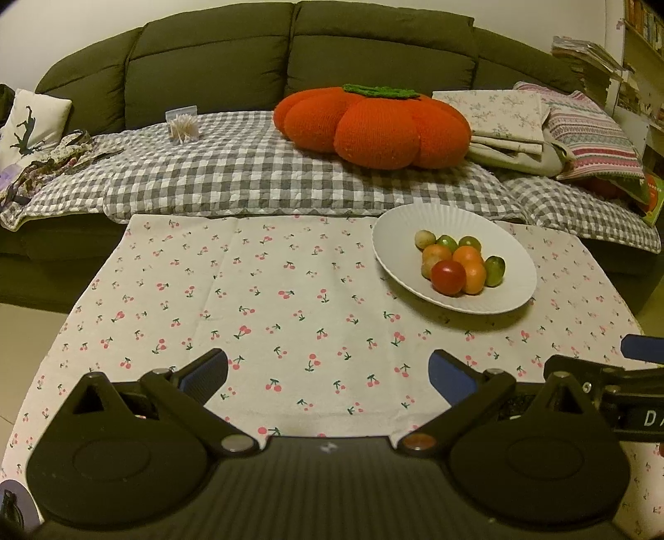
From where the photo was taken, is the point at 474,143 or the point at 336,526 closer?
the point at 336,526

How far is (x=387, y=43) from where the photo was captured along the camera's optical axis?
2.382ft

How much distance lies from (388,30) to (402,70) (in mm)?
150

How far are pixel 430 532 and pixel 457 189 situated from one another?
0.52 meters

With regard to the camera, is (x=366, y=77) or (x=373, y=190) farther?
(x=366, y=77)

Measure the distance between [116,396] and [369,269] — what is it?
32.7 cm

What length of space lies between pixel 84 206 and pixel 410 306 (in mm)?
571

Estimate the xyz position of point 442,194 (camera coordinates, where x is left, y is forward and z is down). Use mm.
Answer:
(-186, 465, -137)

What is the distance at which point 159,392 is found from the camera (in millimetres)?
77

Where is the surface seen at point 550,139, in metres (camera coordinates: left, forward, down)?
(-0.531, 0.540, -0.333)

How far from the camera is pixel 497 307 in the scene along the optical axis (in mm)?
282

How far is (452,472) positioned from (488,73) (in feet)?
3.65

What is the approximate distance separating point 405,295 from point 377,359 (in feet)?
0.31

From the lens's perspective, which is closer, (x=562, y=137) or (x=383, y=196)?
(x=383, y=196)

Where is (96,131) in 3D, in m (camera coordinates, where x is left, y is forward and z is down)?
(0.812, 0.764, -0.519)

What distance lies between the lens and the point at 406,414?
233 mm

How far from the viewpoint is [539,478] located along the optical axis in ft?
0.13

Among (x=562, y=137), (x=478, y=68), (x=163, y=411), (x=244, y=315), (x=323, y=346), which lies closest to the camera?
(x=163, y=411)

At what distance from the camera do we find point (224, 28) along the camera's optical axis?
707 millimetres

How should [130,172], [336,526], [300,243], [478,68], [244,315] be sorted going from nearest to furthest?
[336,526] → [244,315] → [300,243] → [130,172] → [478,68]

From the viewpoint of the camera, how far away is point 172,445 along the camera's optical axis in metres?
0.05

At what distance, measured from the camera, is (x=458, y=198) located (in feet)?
1.52

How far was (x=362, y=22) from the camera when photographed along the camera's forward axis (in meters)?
0.70
